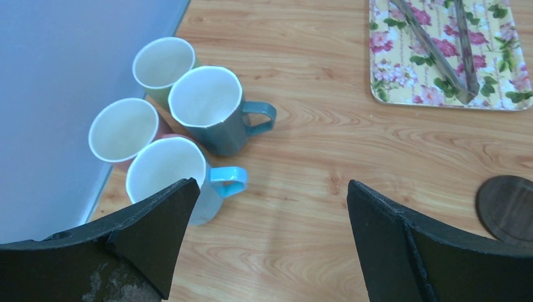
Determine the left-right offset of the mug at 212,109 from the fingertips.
left: 7.8 cm
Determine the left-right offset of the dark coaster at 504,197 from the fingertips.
right: 28.6 cm
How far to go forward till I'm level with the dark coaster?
8.5 cm
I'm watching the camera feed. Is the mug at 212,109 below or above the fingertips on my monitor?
above
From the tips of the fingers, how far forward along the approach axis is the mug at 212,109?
19.3 cm
